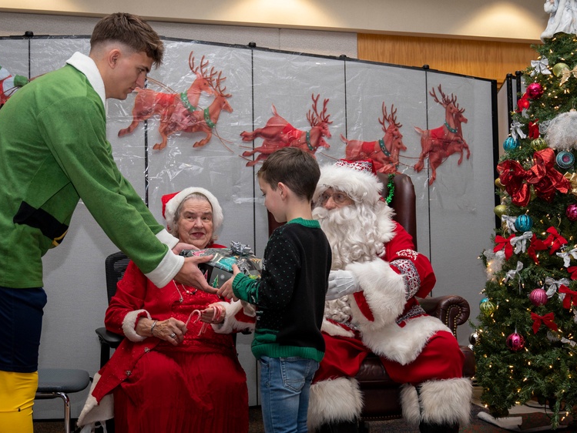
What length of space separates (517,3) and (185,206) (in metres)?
4.45

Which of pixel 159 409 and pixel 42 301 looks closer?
pixel 42 301

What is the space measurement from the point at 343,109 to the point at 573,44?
144 centimetres

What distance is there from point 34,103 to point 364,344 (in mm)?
1674

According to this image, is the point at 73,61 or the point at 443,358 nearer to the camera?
the point at 73,61

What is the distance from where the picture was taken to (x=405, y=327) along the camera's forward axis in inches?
112

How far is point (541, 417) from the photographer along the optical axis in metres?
3.83

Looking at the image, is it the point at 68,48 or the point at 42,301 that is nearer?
the point at 42,301

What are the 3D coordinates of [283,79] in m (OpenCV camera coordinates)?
(-0.03, -0.88, 4.16)

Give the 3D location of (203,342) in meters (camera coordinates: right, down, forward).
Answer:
(-0.37, 0.55, 2.83)

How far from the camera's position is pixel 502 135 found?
5.53 m

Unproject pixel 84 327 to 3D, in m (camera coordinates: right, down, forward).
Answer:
(-1.19, 0.64, 3.81)

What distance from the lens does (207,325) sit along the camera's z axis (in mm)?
2851

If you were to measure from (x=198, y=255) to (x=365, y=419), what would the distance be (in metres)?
1.01

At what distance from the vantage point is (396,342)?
8.94ft

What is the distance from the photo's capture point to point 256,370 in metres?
3.96

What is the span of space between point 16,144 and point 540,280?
101 inches

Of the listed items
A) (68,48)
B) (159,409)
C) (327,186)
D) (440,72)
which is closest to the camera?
(159,409)

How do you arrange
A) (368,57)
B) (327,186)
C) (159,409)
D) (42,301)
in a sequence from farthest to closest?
(368,57) > (327,186) > (159,409) > (42,301)

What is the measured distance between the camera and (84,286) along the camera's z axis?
12.5 feet

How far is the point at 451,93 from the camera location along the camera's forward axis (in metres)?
4.64

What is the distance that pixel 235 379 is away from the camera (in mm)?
2737

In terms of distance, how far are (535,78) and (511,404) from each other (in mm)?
1769
